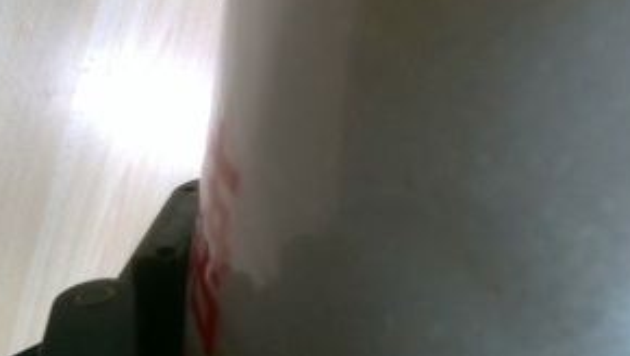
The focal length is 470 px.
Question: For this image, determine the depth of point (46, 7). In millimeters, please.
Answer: 189 millimetres

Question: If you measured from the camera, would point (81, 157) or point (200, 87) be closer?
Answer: point (81, 157)

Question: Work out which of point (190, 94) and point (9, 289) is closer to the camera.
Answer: point (9, 289)

